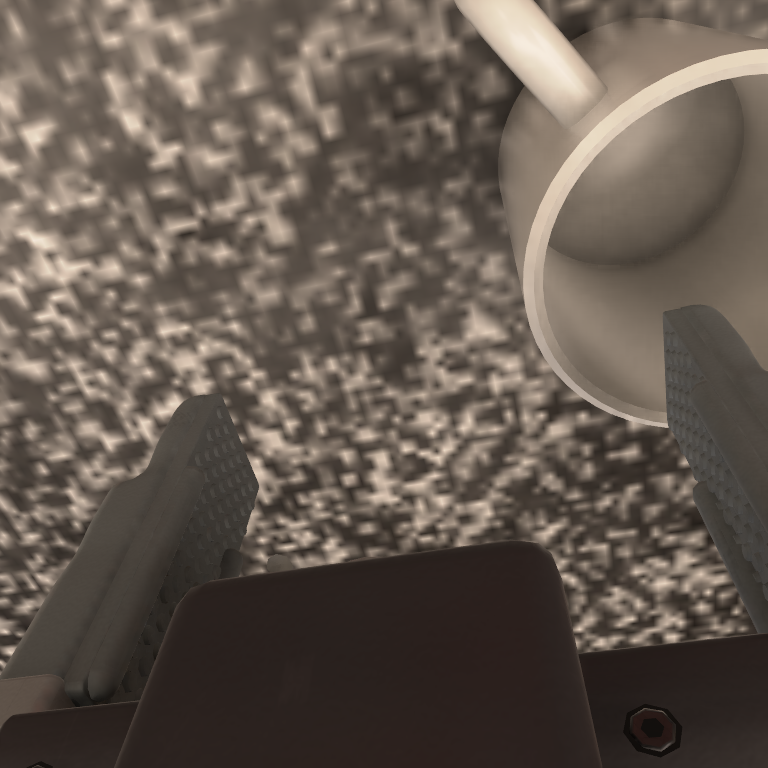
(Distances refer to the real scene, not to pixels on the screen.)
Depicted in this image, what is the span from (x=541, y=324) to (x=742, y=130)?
11.1 centimetres

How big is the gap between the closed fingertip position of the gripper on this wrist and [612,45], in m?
0.10

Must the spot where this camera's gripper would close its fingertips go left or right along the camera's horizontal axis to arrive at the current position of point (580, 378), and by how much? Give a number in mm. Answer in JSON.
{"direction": "right", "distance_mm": 31}

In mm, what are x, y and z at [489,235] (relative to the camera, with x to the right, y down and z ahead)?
(35, -49, 235)

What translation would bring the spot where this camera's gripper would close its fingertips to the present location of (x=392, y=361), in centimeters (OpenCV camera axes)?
(-1.0, -1.3, 10.5)

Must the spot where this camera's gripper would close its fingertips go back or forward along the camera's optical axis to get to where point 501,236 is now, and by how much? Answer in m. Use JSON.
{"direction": "forward", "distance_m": 0.077}

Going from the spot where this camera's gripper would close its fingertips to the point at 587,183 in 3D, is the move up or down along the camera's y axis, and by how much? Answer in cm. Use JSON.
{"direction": "up", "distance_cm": 6.7}

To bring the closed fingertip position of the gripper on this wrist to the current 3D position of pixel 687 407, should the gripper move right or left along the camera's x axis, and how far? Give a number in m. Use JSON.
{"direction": "right", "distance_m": 0.045}

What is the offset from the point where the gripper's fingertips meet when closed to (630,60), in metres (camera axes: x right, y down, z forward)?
(0.038, -0.072, -0.011)

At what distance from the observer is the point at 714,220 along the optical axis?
21.9cm

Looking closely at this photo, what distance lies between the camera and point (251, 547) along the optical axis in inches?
12.47

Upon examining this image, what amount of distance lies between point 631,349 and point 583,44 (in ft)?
0.27

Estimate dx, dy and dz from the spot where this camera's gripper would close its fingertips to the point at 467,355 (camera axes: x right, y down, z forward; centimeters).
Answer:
(1.8, -1.5, 10.2)

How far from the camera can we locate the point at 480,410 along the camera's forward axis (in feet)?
0.89

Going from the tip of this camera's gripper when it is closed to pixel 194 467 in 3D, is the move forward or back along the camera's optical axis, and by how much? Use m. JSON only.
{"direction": "back", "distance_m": 0.022}

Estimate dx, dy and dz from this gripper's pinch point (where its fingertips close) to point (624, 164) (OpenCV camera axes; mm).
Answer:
(60, -72, 57)

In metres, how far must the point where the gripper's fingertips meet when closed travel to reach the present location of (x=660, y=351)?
0.07

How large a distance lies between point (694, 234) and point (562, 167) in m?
0.11

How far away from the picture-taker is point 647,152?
0.697ft

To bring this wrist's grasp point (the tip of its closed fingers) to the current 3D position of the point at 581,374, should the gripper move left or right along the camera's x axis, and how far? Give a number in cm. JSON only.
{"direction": "right", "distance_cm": 3.1}
